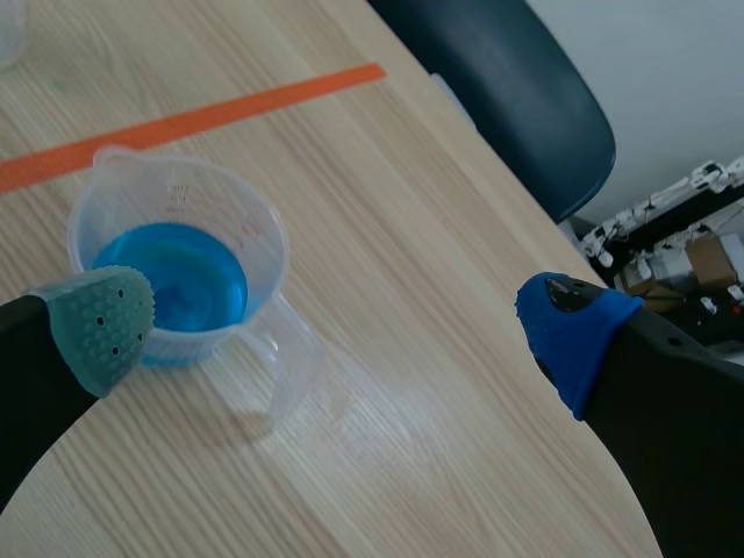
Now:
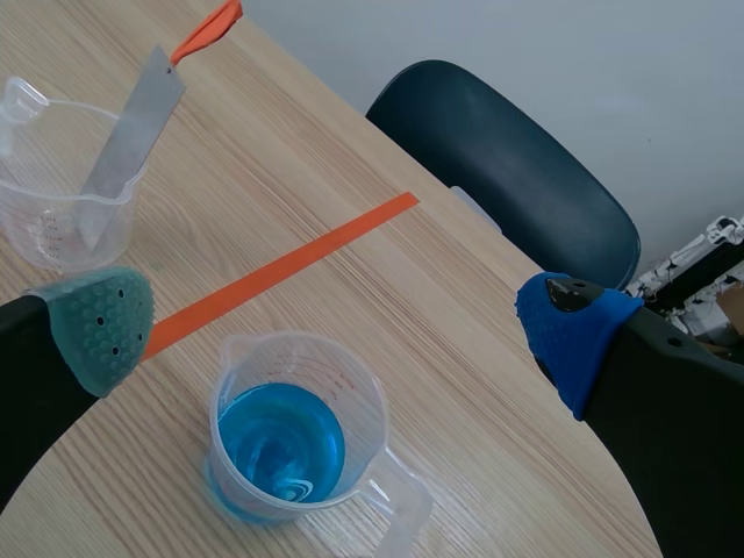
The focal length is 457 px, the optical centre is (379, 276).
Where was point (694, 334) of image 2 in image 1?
[657, 278]
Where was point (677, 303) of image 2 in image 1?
[646, 246]
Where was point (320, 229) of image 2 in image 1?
[265, 82]
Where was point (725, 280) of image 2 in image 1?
[698, 229]
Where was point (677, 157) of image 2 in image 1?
[679, 90]
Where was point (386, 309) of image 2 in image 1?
[327, 178]
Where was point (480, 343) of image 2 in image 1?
[425, 229]
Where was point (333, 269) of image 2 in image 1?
[273, 126]
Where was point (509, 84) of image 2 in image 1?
out of view
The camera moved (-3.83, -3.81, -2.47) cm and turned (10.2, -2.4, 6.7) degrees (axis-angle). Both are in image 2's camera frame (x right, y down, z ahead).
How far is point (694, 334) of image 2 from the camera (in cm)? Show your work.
In image 1: (657, 278)
Lens distortion: small
Corrected for the turn = (657, 278) rotated by (-10.2, 2.4, -6.7) degrees = (690, 326)
Parallax in y = 326 - 334 = -8 px, too small to triangulate
Depth by eye ≈ 173.5 cm
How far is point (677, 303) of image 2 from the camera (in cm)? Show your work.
In image 1: (646, 246)
Lens distortion: small
Corrected for the turn = (646, 246) rotated by (-10.2, 2.4, -6.7) degrees = (671, 295)
Parallax in y = 295 - 303 = -8 px, too small to triangulate
Depth by eye ≈ 173.2 cm
